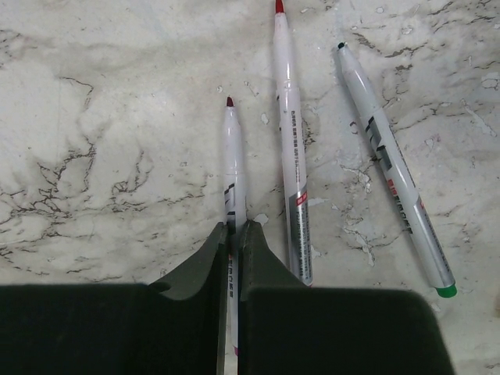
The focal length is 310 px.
- Suppose the green pen at pixel <391, 172> stays put and the red pen at pixel <287, 141> gets nudged toward it. Seen from the camera, does the red pen at pixel <287, 141> slide right or left? Format: JSON
- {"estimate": "right"}
- Which side edge of the image does the green pen at pixel <391, 172> fail to be nearer to than the red pen at pixel <287, 141>, left or right? Format: JSON
- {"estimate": "left"}
